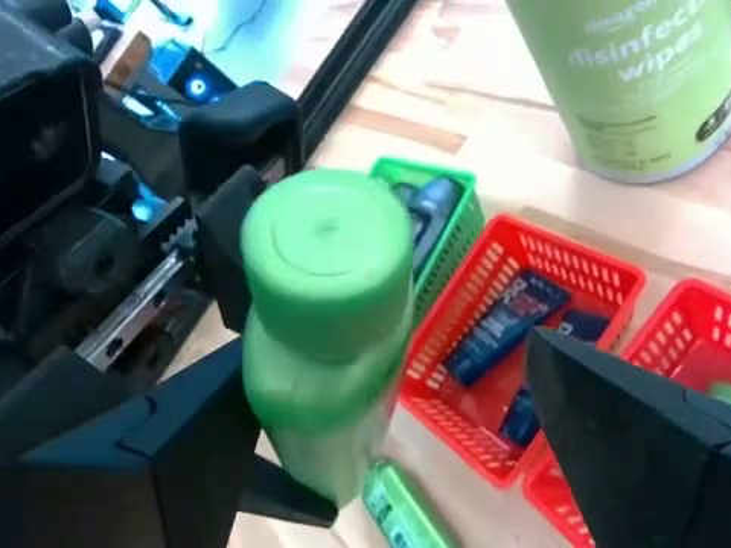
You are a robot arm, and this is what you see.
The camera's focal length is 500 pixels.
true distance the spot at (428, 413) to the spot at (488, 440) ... 0.046 m
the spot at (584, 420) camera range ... 0.085 m
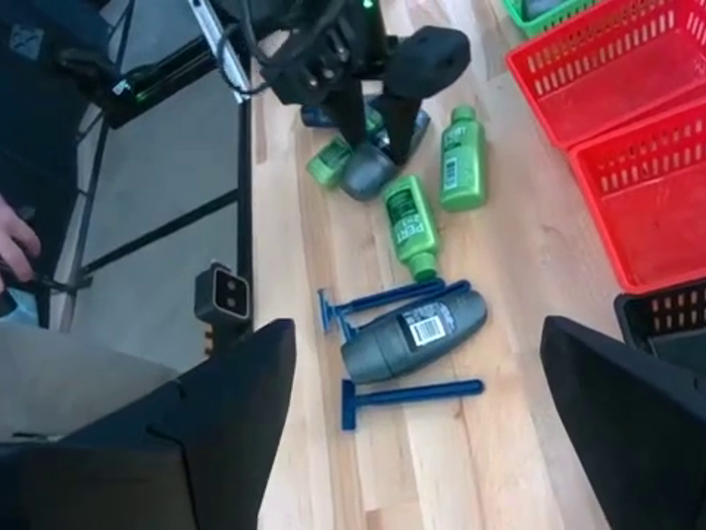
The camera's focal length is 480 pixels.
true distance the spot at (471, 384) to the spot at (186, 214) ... 1.950 m
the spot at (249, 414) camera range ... 0.080 m
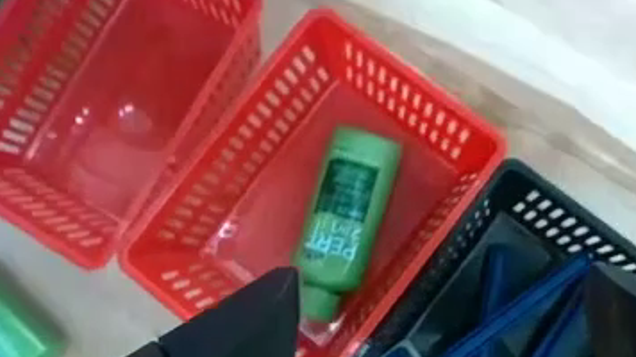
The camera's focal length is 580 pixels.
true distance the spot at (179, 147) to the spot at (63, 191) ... 0.098 m
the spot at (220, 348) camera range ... 0.074 m
